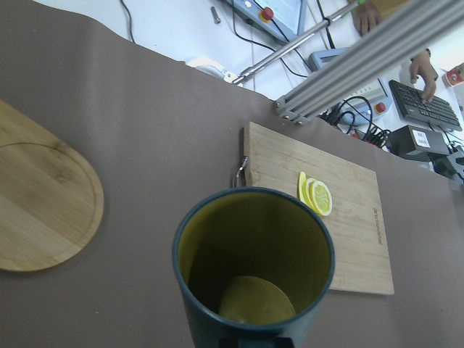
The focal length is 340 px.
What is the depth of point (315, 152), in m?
0.60
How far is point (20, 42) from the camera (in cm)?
38.2
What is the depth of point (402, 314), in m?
0.63
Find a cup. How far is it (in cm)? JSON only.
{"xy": [242, 302], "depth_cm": 19.4}
